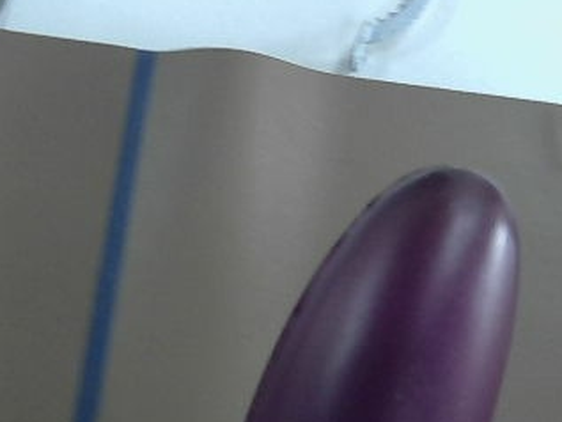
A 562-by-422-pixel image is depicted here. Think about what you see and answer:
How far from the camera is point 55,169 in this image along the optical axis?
358 millimetres

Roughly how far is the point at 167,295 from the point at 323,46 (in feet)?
0.702

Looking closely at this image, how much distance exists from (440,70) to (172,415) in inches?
10.44

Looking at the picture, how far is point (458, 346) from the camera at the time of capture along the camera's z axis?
0.385 feet

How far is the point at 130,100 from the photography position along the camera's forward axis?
37.7 centimetres

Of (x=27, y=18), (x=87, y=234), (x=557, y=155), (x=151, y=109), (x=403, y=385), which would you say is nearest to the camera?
(x=403, y=385)

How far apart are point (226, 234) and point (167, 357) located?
61mm

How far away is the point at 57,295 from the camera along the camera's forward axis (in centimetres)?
33.8

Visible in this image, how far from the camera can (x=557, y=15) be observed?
0.511m

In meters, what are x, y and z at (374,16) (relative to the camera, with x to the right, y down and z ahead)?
(0.058, -0.119, 0.507)

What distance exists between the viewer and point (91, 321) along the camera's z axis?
339mm

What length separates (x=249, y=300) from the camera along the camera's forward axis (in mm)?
354

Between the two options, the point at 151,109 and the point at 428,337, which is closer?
the point at 428,337

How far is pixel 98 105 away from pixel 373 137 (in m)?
0.132

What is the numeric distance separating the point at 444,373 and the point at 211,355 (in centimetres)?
23.2

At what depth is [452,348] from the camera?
4.61 inches

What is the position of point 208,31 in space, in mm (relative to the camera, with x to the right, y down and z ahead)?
(-43, -107, 489)

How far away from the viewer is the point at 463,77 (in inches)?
19.07

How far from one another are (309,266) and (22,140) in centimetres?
13.8

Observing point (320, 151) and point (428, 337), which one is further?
point (320, 151)

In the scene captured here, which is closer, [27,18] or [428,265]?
[428,265]

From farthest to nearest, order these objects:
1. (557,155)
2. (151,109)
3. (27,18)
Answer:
(27,18)
(557,155)
(151,109)

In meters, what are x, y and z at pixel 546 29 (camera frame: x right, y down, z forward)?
(0.162, -0.111, 0.506)
